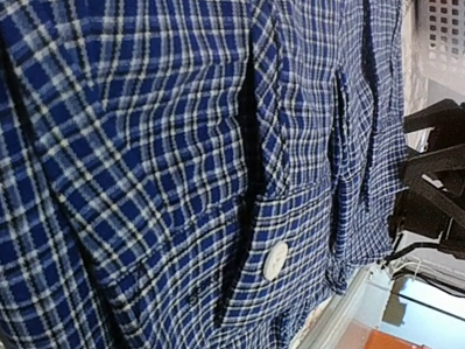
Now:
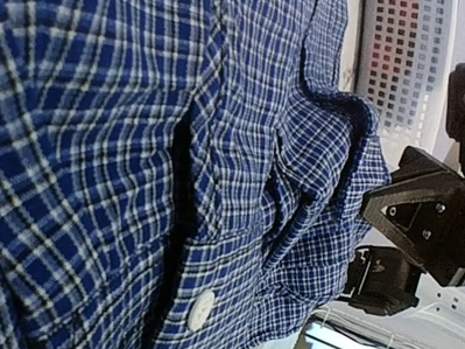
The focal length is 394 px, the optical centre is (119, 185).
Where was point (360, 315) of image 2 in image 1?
[451, 264]
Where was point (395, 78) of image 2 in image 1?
[455, 1]
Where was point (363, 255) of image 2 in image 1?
hidden
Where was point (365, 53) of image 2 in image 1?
out of view
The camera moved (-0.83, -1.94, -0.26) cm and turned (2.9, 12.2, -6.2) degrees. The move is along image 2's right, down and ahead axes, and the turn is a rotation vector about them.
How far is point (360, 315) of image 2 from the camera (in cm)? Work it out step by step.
Same point in image 1: (451, 264)
Lens distortion: too large to triangulate
Depth ≈ 65.4 cm
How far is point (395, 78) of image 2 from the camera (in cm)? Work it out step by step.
Same point in image 1: (455, 1)
Lens distortion: too large to triangulate
Depth ≈ 34.7 cm
